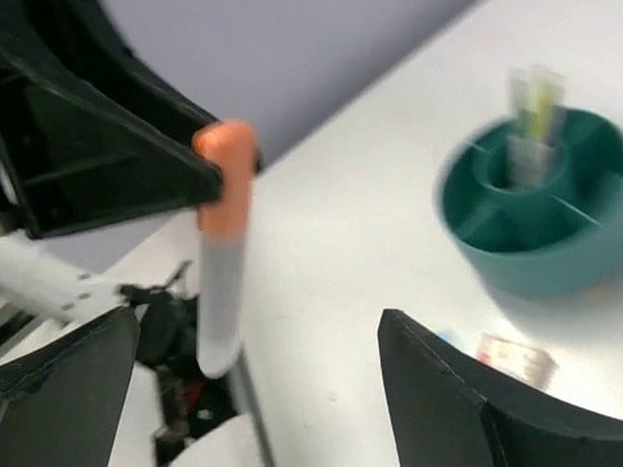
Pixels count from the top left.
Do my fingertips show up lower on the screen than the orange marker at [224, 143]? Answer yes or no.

Yes

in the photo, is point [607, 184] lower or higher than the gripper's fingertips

Higher

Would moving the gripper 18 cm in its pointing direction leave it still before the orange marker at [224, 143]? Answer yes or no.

No

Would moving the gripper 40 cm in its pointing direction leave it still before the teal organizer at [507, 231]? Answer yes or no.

No

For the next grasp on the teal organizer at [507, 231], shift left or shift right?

right

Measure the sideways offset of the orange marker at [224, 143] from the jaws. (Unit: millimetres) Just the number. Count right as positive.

-13

